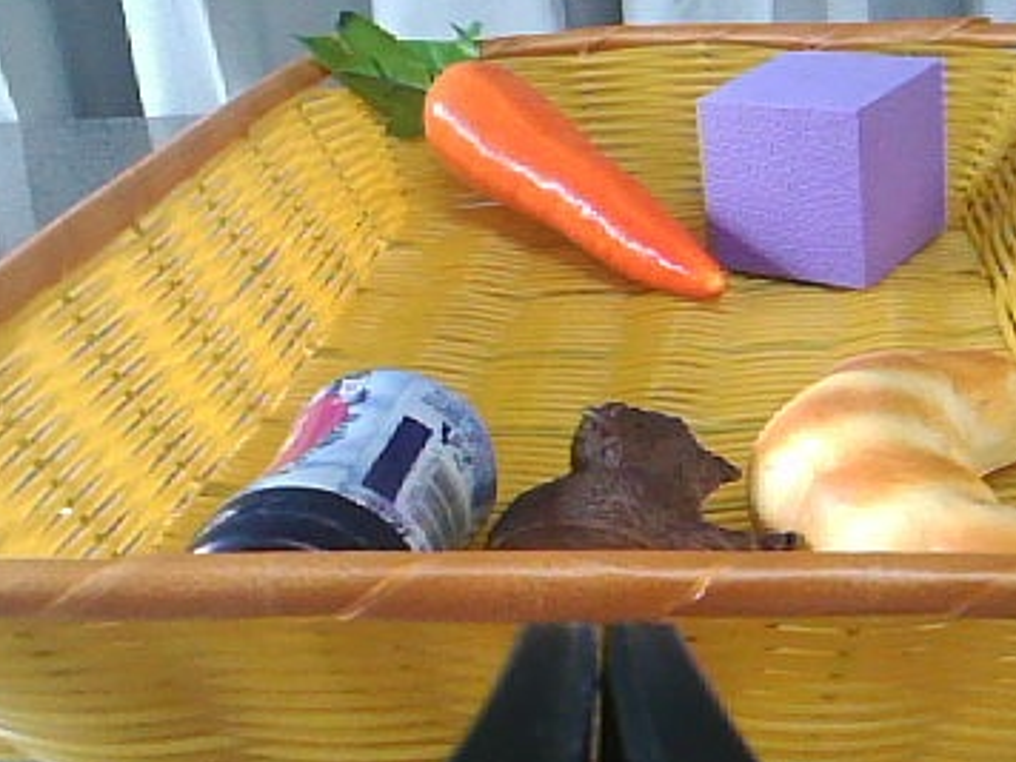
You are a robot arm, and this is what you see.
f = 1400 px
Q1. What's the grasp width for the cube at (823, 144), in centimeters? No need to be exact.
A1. 8

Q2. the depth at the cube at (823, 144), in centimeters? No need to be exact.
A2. 44

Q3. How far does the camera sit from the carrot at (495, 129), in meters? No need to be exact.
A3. 0.48

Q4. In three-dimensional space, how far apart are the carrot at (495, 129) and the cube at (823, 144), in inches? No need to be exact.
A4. 5

